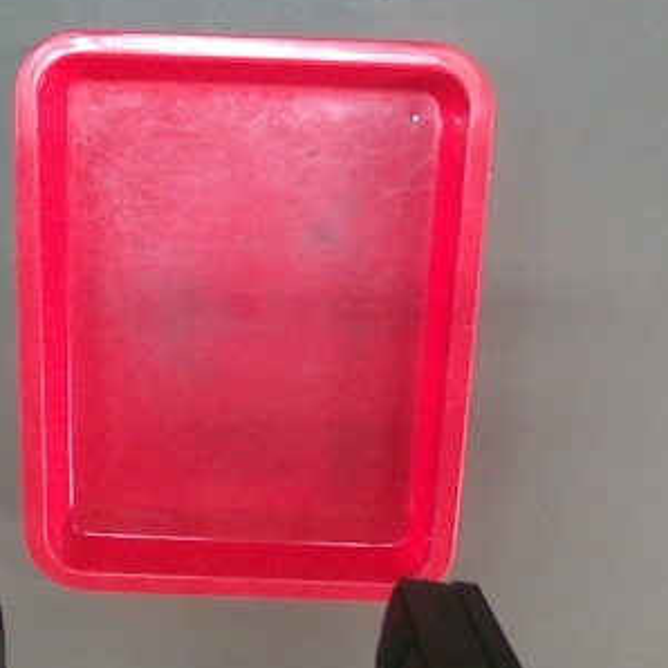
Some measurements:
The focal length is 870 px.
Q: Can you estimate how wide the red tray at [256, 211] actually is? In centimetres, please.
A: 26.3 centimetres
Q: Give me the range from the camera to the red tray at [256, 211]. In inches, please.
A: 20.3 inches
